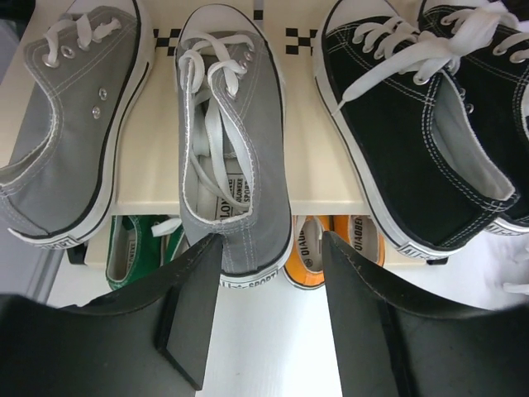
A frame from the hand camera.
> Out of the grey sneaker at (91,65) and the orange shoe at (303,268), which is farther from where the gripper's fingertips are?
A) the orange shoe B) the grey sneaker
A) the orange shoe
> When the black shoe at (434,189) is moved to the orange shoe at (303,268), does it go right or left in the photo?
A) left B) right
A) left
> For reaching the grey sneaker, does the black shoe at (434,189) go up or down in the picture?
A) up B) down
A) up
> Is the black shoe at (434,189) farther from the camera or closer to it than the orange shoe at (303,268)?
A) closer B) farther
A) closer
